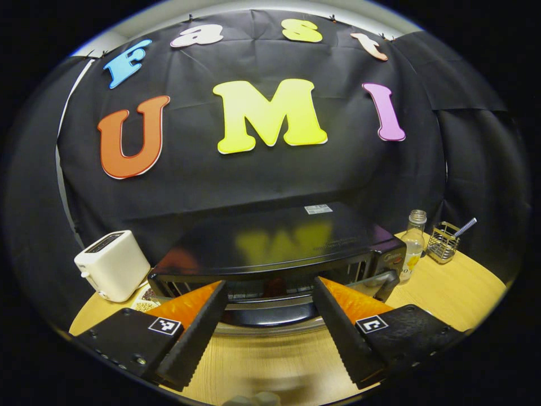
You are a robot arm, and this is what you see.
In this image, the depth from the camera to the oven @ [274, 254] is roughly 0.19 meters.
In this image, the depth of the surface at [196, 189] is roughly 0.48 meters.
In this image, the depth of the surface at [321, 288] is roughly 0.12 meters.
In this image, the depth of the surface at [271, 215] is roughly 0.33 meters.
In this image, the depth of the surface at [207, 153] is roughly 0.47 meters.
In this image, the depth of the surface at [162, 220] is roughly 0.48 meters.
